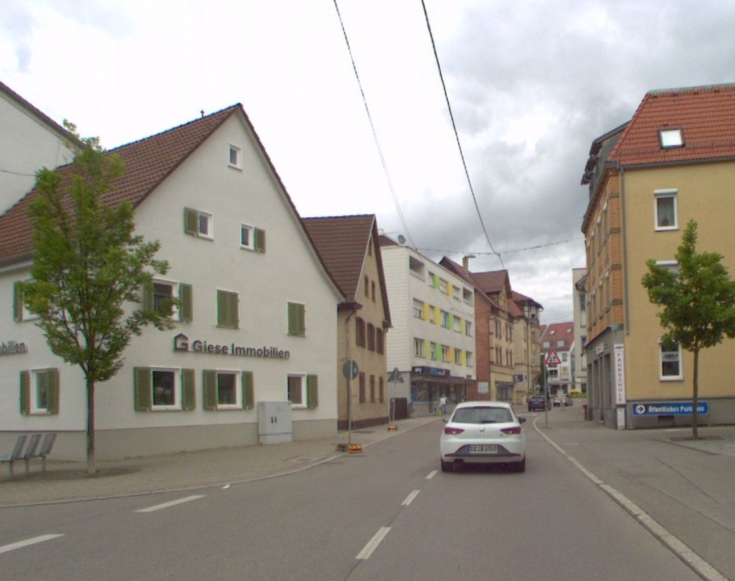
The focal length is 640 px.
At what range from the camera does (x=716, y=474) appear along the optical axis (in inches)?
391

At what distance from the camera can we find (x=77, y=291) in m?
15.1

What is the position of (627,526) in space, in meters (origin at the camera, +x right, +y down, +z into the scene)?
(3.02, 2.67, 6.69)

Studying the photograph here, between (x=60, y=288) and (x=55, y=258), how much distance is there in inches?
25.5

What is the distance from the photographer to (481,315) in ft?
236

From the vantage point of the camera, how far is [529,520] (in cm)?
721

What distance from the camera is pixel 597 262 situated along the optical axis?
31056mm

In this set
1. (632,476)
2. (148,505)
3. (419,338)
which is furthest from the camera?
(419,338)

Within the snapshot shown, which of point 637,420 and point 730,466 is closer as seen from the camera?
point 730,466

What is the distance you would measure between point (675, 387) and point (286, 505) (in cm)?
2047

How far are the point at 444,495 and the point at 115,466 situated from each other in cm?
969

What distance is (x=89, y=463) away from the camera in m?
14.6

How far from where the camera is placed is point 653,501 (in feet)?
25.7

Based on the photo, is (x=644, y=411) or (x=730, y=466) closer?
(x=730, y=466)

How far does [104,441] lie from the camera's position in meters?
17.6

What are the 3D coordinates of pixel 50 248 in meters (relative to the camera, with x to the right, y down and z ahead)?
(-6.79, -0.77, 15.85)

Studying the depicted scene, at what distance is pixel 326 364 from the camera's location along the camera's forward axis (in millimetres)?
24424

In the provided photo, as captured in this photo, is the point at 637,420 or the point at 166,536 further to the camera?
the point at 637,420

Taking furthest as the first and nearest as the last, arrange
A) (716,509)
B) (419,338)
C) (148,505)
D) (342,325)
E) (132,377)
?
1. (419,338)
2. (342,325)
3. (132,377)
4. (148,505)
5. (716,509)

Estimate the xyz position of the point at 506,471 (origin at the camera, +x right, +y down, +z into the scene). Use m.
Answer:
(2.88, 3.63, 12.42)

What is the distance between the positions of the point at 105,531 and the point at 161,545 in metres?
1.35

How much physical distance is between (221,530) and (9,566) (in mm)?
2041

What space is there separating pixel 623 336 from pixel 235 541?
22134 millimetres
